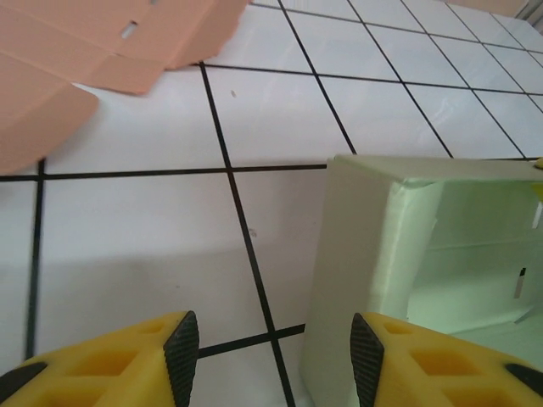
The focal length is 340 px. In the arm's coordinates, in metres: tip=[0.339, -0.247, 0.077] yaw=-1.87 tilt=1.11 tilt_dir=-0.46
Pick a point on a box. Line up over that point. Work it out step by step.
Box: at (407, 238)
Spot straight below the gripper: (224, 369)
Error right in the picture ≈ 0.034 m
Error up in the picture ≈ 0.023 m
Picture right, in the arm's axes = (cos(yaw), sin(yaw)) = (cos(-1.87), sin(-1.87)) = (-0.295, -0.956)
Picture up, in the arm's axes = (-sin(yaw), cos(yaw)) = (0.956, -0.295)
Move = error right × picture right + error up × picture up = 0.034 × (-0.295, -0.956) + 0.023 × (0.956, -0.295) = (0.012, -0.039) m
Target = tip + move = (0.339, -0.247) + (0.012, -0.039) = (0.351, -0.286) m
Distance to move = √(0.012² + (-0.039)²) = 0.041 m
Lined up already (within 0.02 m)? 0.041 ≥ 0.02, so no
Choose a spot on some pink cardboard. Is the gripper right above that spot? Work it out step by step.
Pink cardboard: at (94, 51)
Spot straight below the gripper: (224, 369)
Error right in the picture ≈ -0.107 m
Error up in the picture ≈ 0.190 m
Picture right, in the arm's axes = (cos(yaw), sin(yaw)) = (cos(-1.87), sin(-1.87)) = (-0.295, -0.956)
Picture up, in the arm's axes = (-sin(yaw), cos(yaw)) = (0.956, -0.295)
Move = error right × picture right + error up × picture up = -0.107 × (-0.295, -0.956) + 0.190 × (0.956, -0.295) = (0.213, 0.046) m
Target = tip + move = (0.339, -0.247) + (0.213, 0.046) = (0.552, -0.201) m
Distance to move = √(0.213² + 0.046²) = 0.218 m
Lined up (within 0.02 m)? 0.218 ≥ 0.02, so no
